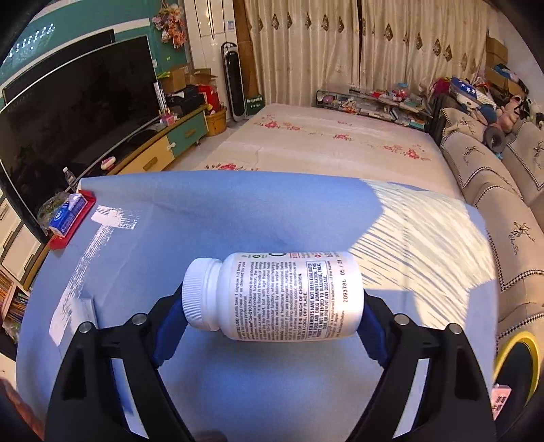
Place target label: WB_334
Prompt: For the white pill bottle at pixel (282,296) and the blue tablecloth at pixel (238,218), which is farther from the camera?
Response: blue tablecloth

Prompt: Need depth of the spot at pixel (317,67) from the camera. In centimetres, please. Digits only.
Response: 185.9

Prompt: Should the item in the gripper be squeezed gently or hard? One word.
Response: gently

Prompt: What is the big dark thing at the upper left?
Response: a flat-screen TV

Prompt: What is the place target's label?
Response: WB_334

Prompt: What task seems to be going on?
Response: picking up or moving a bottle

